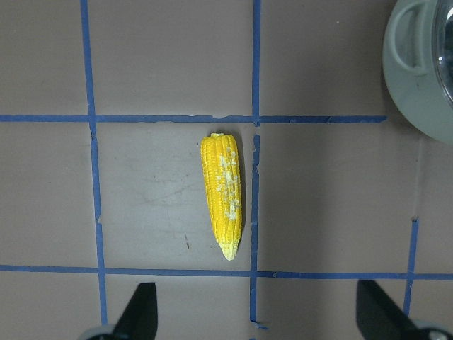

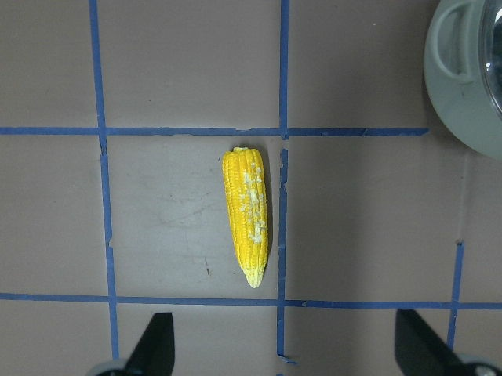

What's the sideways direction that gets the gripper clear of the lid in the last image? Left
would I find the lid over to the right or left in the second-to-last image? Right
